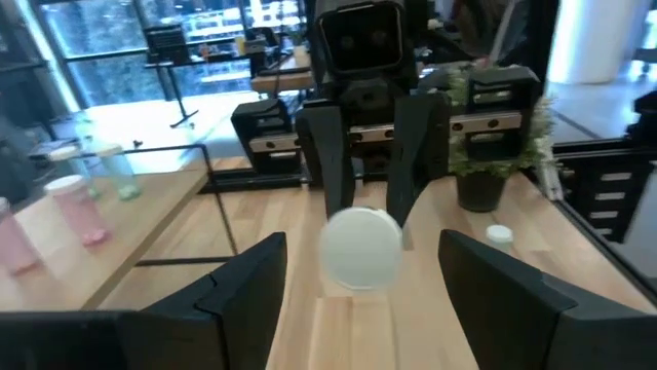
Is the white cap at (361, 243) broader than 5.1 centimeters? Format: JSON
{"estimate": false}
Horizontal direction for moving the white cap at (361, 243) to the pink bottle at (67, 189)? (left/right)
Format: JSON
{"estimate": "left"}
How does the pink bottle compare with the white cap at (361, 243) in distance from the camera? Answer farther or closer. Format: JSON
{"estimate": "farther"}
